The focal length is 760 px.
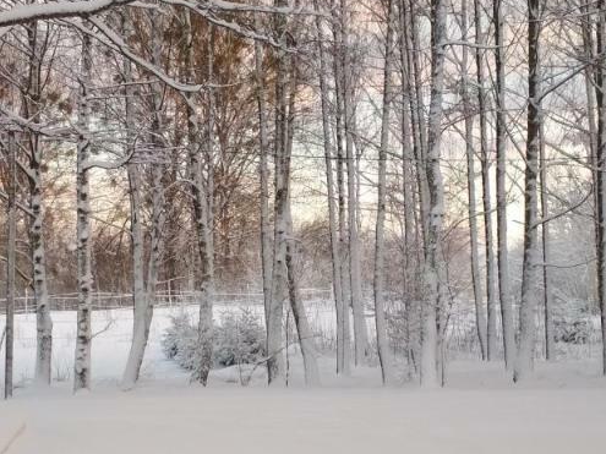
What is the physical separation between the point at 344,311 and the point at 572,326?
12004mm

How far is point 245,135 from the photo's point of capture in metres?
19.1

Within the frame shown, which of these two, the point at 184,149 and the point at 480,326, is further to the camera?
the point at 480,326

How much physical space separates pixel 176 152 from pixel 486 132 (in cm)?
766

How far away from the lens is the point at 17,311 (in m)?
26.8

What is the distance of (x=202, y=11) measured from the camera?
699 cm

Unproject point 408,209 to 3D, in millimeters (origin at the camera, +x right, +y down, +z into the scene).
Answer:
(2270, -381, 16708)

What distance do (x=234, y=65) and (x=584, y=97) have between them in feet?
26.6

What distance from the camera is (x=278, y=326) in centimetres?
1342

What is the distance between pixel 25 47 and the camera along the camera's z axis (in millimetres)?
11751

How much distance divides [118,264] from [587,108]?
17175 millimetres

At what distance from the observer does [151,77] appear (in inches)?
469

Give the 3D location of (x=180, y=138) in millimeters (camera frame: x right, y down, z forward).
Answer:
(-2474, -1770, 15052)

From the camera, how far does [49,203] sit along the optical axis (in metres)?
19.6

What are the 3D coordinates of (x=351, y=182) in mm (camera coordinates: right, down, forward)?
(945, -880, 15101)

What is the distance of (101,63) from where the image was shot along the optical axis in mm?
12726

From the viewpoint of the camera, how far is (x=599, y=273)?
1247 cm

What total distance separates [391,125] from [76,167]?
7.62 m

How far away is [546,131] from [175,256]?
9101mm
